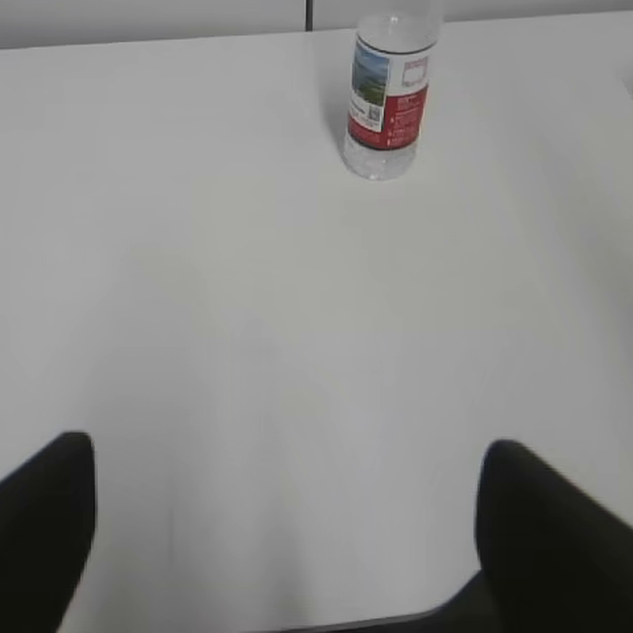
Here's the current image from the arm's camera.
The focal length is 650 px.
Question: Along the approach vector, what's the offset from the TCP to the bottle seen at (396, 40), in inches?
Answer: 16.0

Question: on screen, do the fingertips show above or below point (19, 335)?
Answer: below

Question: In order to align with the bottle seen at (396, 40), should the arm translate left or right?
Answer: right

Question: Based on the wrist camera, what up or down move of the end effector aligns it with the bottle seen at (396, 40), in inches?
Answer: 3.0 up

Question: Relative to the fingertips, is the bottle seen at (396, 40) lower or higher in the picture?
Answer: higher

